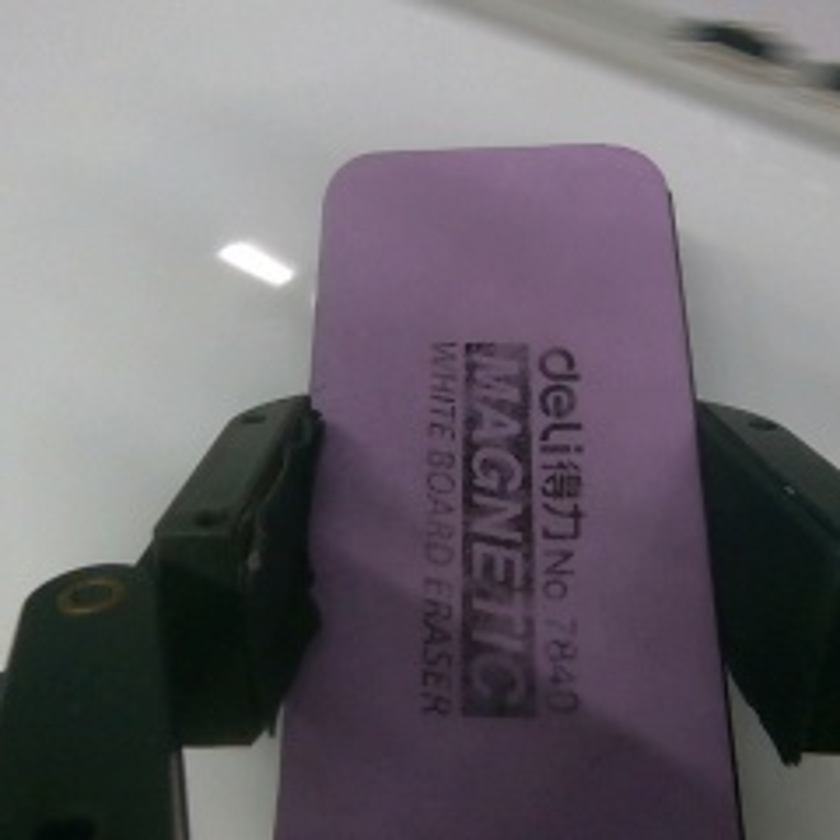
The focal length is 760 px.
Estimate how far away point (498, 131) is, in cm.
14.8
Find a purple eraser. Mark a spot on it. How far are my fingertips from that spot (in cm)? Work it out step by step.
Where the fingertips would meet: at (482, 464), depth: about 11.2 cm
Purple eraser: at (509, 708), depth: about 8.1 cm
Ahead = object depth - fingertip depth = 8.1 - 11.2 = -3.1 cm
Right of the fingertips: about 0.0 cm
Down from the fingertips: about 2.4 cm
Distance = sqrt(ahead^2 + right^2 + down^2) = sqrt((-3.1)^2 + 0.0^2 + 2.4^2) = 3.9 cm
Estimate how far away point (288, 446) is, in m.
0.086
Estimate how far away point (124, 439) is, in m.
0.132
